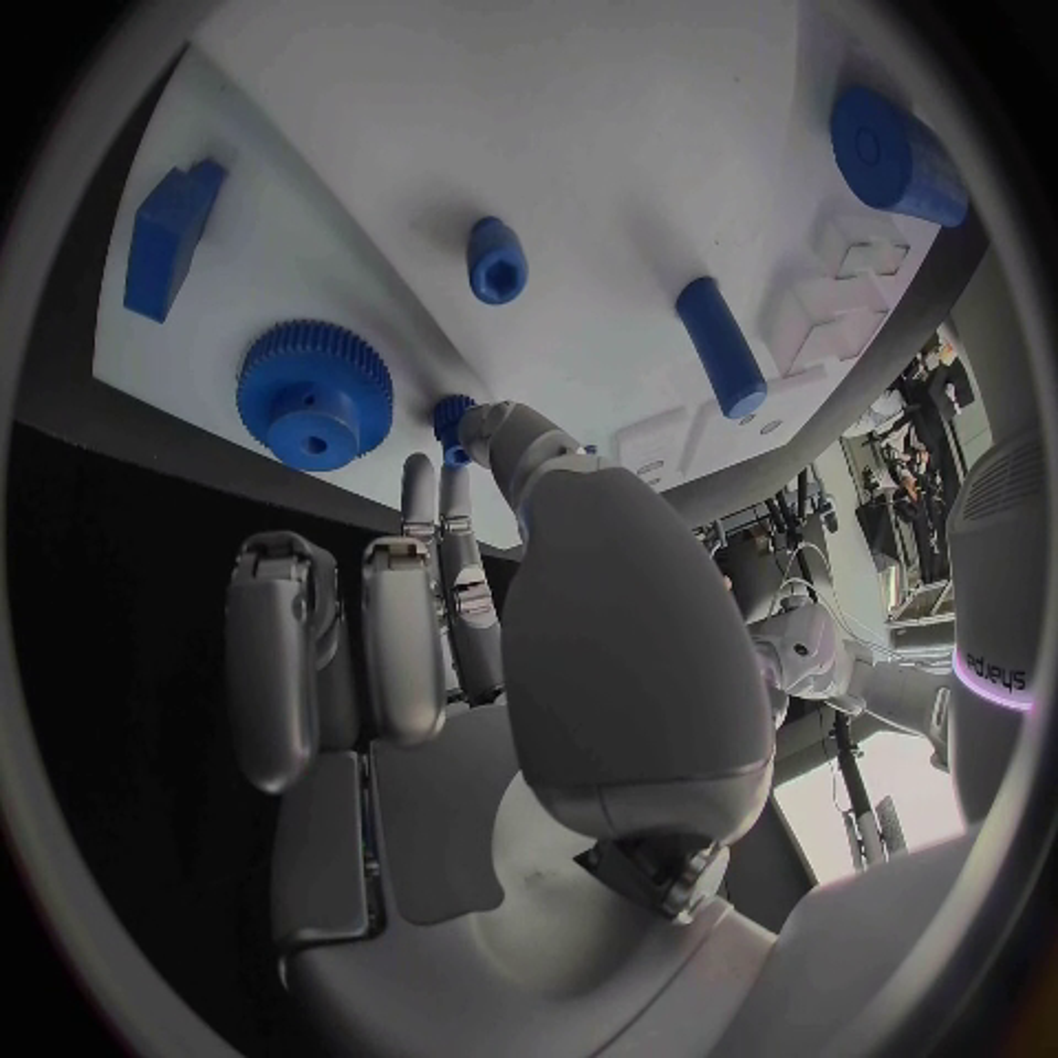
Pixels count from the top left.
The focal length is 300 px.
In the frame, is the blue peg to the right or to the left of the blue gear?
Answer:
right
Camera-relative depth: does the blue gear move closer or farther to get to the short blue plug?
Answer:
closer
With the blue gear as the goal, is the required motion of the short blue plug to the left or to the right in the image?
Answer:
left
